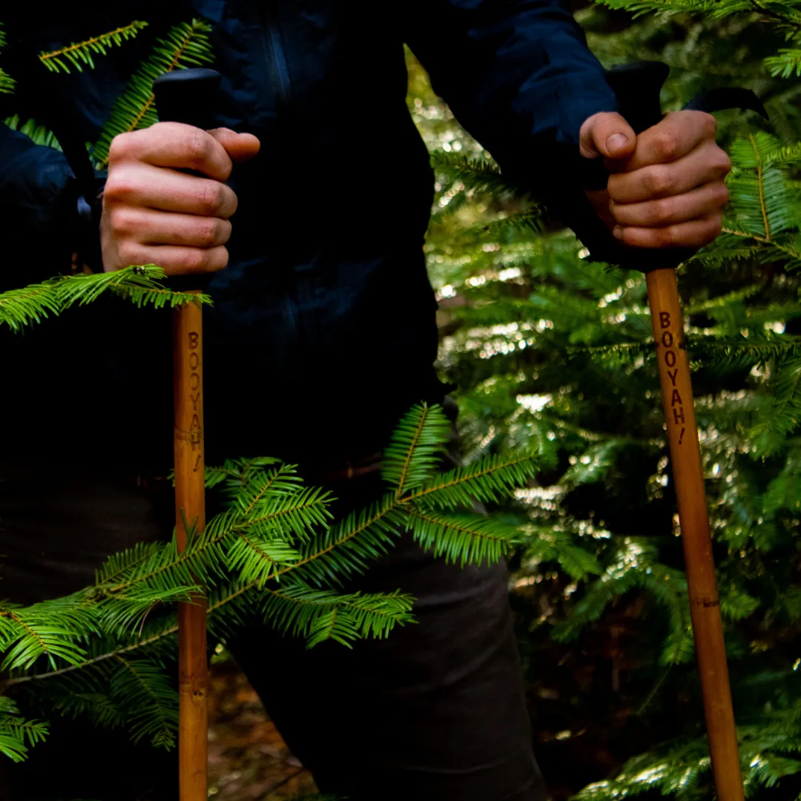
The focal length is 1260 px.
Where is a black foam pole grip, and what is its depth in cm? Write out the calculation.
Pixel: (188, 110)
Edges: (187, 70), (190, 288)
Size in the image = sqrt((190 - 187)^2 + (288 - 70)^2) = 218 px
Actual size ≈ 12.3 cm
Depth = focal length * actual size / size in the image = 1260 * 12.3 / 218 = 71.1 cm
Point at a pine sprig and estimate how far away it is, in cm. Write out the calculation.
Pixel: (334, 613)
Edges: (262, 610), (412, 618)
Size in the image = sqrt((412 - 262)^2 + (618 - 610)^2) = 150 px
Actual size ≈ 9.1 cm
Depth = focal length * actual size / size in the image = 1260 * 9.1 / 150 = 76.4 cm
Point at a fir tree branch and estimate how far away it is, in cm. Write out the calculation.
Pixel: (142, 81)
Edges: (93, 156), (202, 21)
Size in the image = sqrt((202 - 93)^2 + (156 - 21)^2) = 174 px
Actual size ≈ 11.0 cm
Depth = focal length * actual size / size in the image = 1260 * 11.0 / 174 = 79.7 cm
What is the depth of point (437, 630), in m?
0.94
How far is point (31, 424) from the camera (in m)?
0.90
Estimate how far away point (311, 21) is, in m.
0.85
